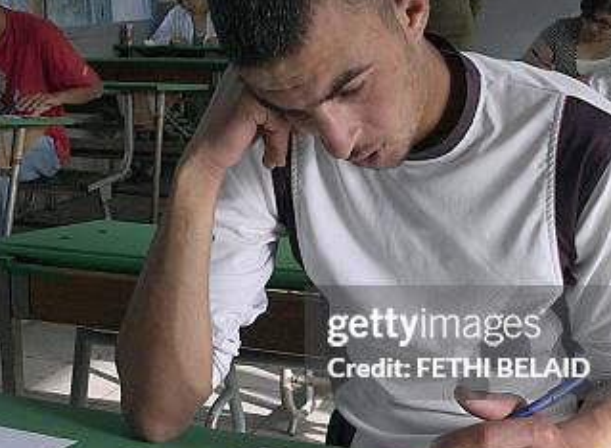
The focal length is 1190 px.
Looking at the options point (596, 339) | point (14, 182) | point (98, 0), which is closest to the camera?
point (596, 339)

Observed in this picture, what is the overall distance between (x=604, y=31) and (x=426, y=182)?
3.44 meters

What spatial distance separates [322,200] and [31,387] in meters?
2.45

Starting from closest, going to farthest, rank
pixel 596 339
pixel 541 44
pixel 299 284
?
pixel 596 339 < pixel 299 284 < pixel 541 44

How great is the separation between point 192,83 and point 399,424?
477 centimetres

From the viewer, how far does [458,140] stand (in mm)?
1186

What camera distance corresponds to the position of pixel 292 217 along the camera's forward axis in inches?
50.6

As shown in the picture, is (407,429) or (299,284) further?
(299,284)

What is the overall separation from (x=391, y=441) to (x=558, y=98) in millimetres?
386

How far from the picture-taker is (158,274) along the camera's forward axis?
1.25 m

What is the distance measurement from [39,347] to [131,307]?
276cm

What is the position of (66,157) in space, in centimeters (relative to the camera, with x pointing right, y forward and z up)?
(-96, 472, 27)

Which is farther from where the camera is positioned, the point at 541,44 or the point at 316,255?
the point at 541,44

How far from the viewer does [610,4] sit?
14.3 ft

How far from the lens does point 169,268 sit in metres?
1.25

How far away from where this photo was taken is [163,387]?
1.18 meters

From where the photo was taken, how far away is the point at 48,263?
7.08 feet

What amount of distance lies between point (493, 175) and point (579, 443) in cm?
30

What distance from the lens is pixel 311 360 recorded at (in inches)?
80.1

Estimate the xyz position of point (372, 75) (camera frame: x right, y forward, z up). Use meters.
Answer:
(0.06, 1.07, 0.13)

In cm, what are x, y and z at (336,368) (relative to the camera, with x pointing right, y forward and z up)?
(3, 130, -16)

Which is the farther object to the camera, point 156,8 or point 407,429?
point 156,8

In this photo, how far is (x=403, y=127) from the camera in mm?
1147
